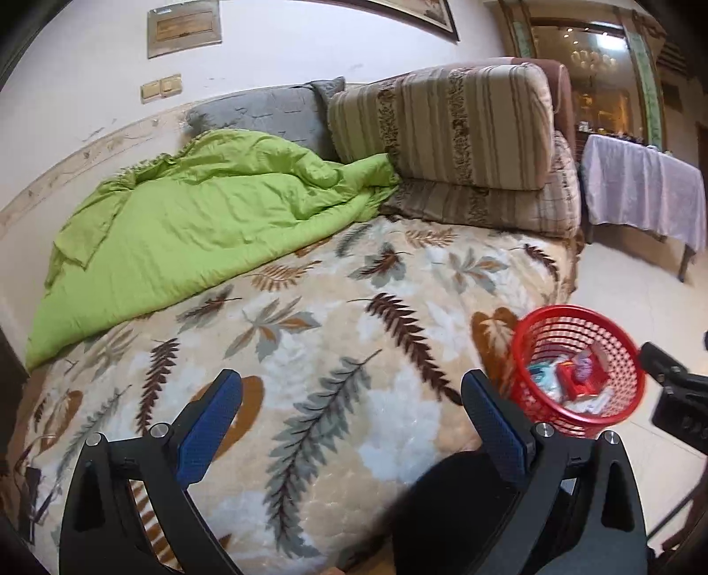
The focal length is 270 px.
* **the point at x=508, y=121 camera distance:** 46 centimeters
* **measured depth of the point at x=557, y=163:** 48 centimeters
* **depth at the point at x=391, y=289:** 46 centimeters
